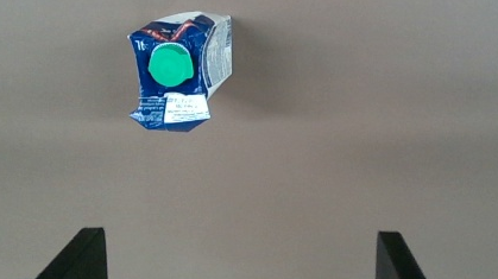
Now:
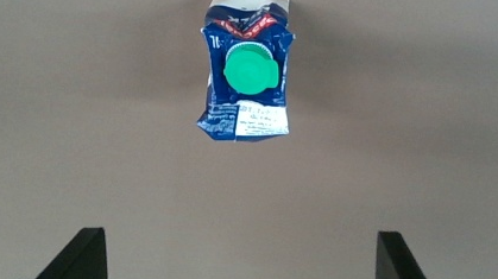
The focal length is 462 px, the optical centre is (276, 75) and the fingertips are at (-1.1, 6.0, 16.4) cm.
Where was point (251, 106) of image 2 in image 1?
[176, 97]
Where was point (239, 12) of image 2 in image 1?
[172, 25]
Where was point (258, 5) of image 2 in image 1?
[188, 17]
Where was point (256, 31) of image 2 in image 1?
[177, 35]
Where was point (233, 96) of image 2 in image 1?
[160, 90]
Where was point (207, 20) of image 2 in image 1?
[137, 31]
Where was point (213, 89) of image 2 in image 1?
[140, 84]
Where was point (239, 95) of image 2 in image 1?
[164, 88]
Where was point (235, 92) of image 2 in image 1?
[161, 86]
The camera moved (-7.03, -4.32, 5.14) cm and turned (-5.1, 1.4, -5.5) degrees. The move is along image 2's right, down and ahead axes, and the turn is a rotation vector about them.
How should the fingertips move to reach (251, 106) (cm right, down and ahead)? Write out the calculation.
Same point in image 1: (176, 97)
Lens distortion: small
Without the rotation = (176, 97) rotated by (5.1, -1.4, 5.5) degrees = (164, 46)
Disparity in x = 164 - 251 = -87 px
Pixels from centre = 164 - 276 = -112 px
Depth = (focal length * move right - pixels from centre * move ahead) / disparity = (462 * (-7.03) - (-112) * 5.14) / (-87) = (-3247.86 - (-575.68)) / (-87) = -2672.18 / (-87) = 30.7 cm
Right of the camera = (x - centre x) * depth / focal length = (251 - 276) * 30.7 / 462 = -1.7 cm
Down from the camera = (y - centre y) * depth / focal length = (106 - 75) * 30.7 / 462 = 2.1 cm
From the fingertips = (right, down, depth) - fingertips = (-1.7, 2.1, 30.7) - (-1.1, 6.0, 16.4) = (-0.6, -3.9, 14.3) cm
Is that point where the fingertips would close? no
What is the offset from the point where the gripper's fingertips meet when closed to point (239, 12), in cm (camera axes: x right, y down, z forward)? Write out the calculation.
Same point in image 1: (172, 25)
Lens distortion: small
Without the rotation = (172, 25) rotated by (5.1, -1.4, 5.5) degrees = (166, -28)
Disparity in x = 166 - 239 = -73 px
Pixels from centre = 166 - 276 = -110 px
Depth = (focal length * move right - pixels from centre * move ahead) / disparity = (462 * (-7.03) - (-110) * 5.14) / (-73) = (-3247.86 - (-565.4)) / (-73) = -2682.46 / (-73) = 36.7 cm
Right of the camera = (x - centre x) * depth / focal length = (239 - 276) * 36.7 / 462 = -2.9 cm
Down from the camera = (y - centre y) * depth / focal length = (12 - 75) * 36.7 / 462 = -5.0 cm
From the fingertips = (right, down, depth) - fingertips = (-2.9, -5.0, 36.7) - (-1.1, 6.0, 16.4) = (-1.8, -11.0, 20.3) cm
Is that point where the fingertips would close? no
